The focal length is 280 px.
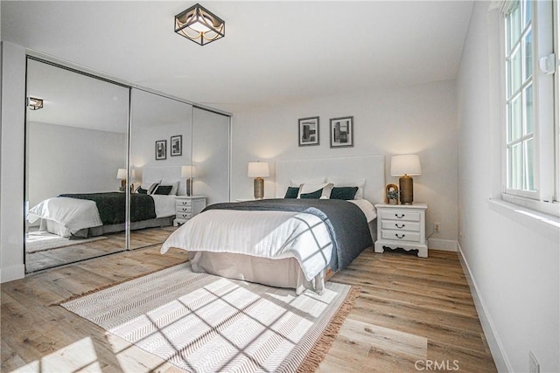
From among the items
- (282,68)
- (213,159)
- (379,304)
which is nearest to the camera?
(379,304)

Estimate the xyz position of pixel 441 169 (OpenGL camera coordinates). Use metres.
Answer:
(2.23, 0.23, -3.80)

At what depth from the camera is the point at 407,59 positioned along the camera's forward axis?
3.18 meters

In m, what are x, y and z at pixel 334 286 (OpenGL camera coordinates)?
(0.49, -0.90, -2.47)

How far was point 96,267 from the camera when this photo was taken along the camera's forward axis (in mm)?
3053

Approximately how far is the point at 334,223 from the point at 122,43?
109 inches

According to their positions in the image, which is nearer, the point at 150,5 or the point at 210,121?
the point at 150,5

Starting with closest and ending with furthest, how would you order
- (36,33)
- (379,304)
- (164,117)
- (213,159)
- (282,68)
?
(379,304)
(36,33)
(282,68)
(164,117)
(213,159)

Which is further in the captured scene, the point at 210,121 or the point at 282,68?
the point at 210,121

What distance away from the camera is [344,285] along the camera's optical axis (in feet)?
8.21

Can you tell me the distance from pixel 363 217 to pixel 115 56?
3.40 metres

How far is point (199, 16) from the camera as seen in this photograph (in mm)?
2195

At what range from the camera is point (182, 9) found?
2246mm

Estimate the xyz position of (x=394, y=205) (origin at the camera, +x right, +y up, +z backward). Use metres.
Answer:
(1.48, -0.25, -3.57)

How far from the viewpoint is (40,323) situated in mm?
1841

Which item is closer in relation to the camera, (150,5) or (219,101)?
(150,5)

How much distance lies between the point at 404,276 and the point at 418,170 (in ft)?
4.97

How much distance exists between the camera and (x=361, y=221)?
10.8 ft

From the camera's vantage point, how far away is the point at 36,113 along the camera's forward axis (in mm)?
2928

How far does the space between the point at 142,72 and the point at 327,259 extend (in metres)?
3.17

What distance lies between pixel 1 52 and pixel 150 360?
317 centimetres

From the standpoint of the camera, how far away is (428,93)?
388 centimetres

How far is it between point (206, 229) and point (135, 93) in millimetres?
2505
